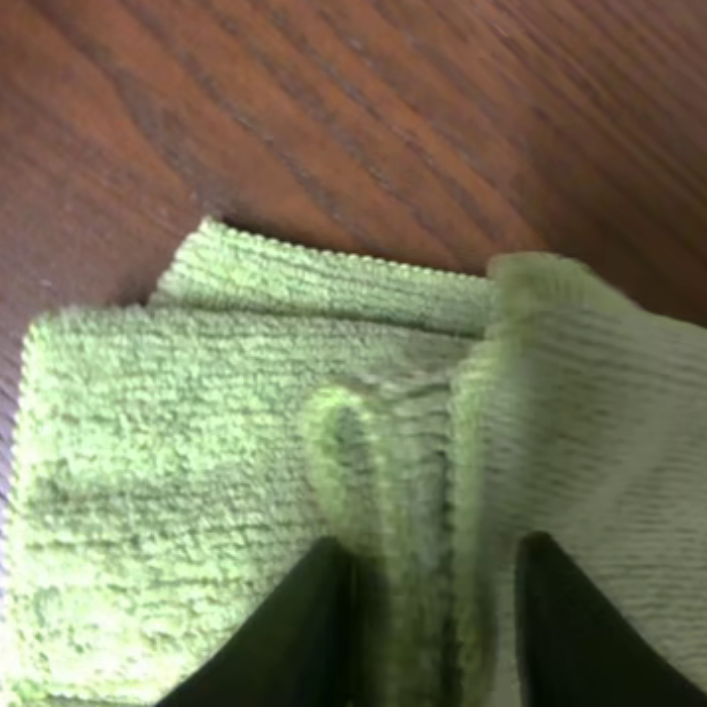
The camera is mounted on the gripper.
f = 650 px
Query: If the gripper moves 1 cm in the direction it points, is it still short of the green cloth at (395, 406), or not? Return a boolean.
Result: True
